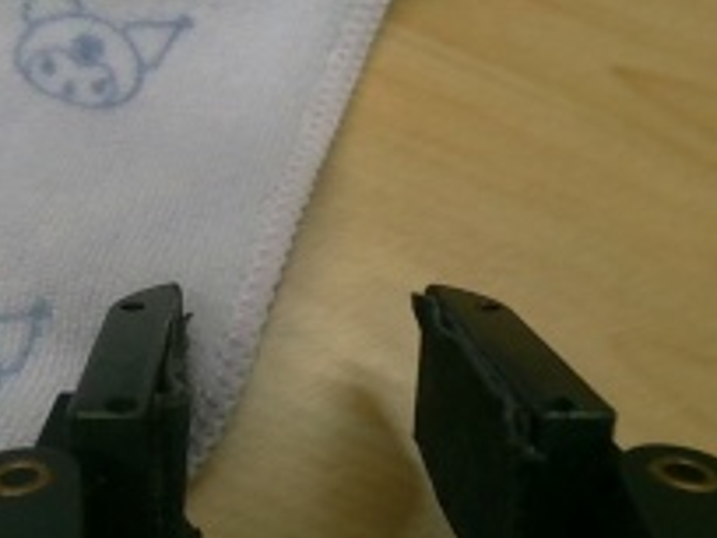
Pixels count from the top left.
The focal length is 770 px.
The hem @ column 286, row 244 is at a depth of 123 millimeters.
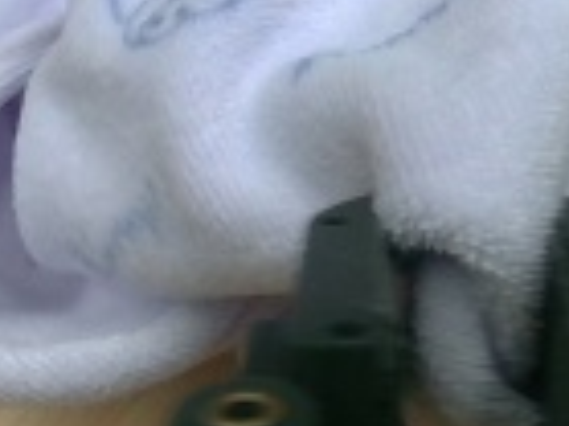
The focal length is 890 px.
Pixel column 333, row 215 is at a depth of 110 millimeters.
